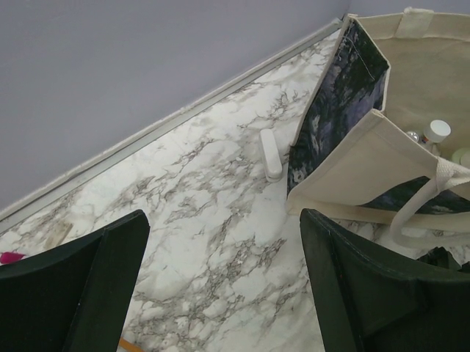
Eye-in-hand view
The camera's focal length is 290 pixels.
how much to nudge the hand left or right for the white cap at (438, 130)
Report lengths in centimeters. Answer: Best guess: 30.7 centimeters right.
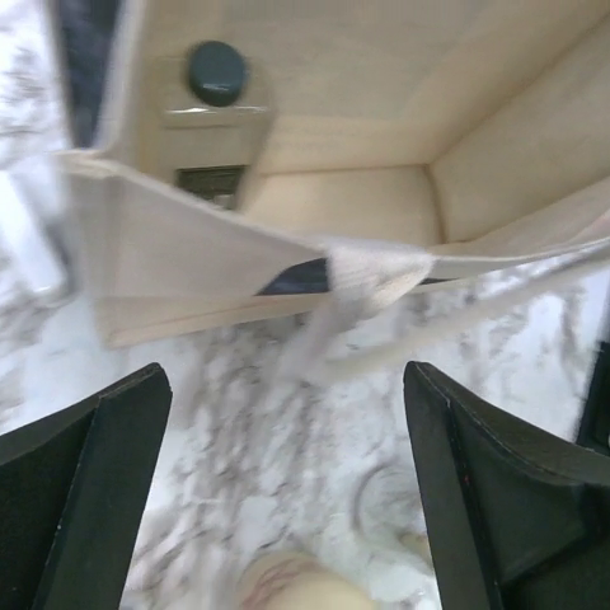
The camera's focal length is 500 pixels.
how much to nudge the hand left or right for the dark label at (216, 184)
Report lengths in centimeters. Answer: Best guess: 5.9 centimeters left.
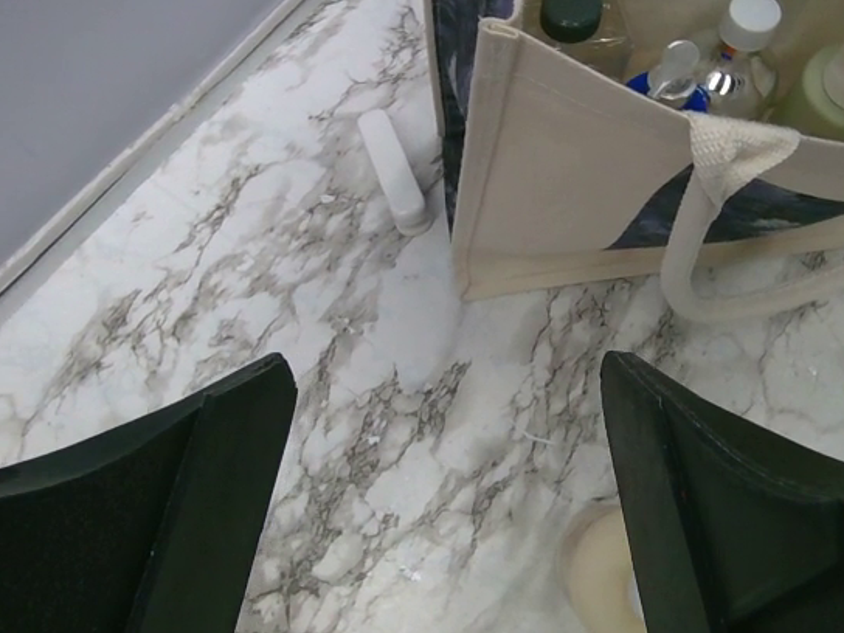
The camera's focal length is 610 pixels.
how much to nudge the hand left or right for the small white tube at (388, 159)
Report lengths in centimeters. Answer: Best guess: 5.9 centimeters left.
